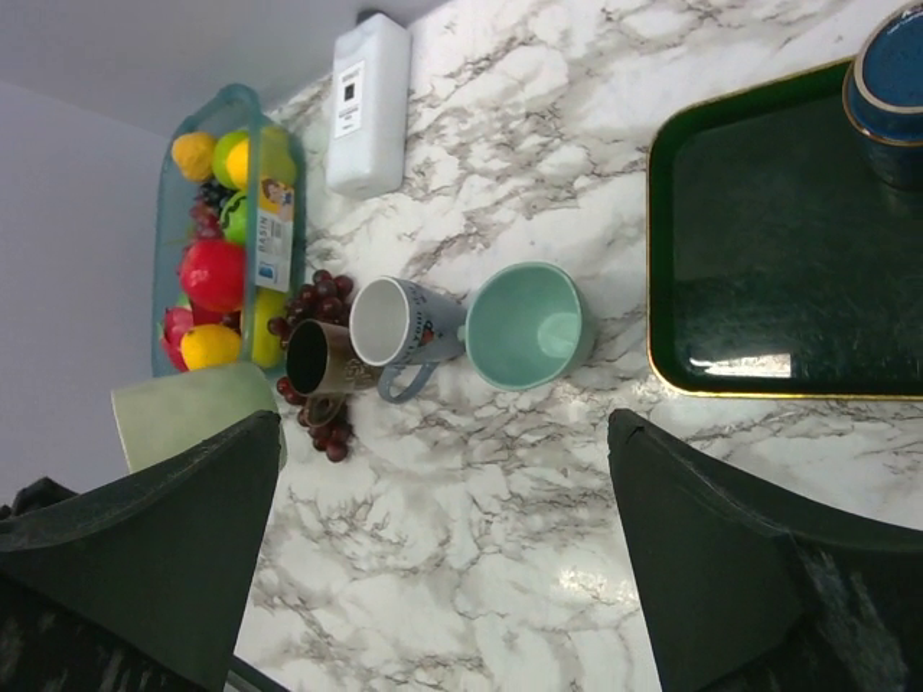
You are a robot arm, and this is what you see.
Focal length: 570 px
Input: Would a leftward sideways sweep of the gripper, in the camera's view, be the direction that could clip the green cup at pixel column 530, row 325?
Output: no
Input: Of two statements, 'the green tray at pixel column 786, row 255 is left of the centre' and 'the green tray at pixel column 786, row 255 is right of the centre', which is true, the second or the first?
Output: the second
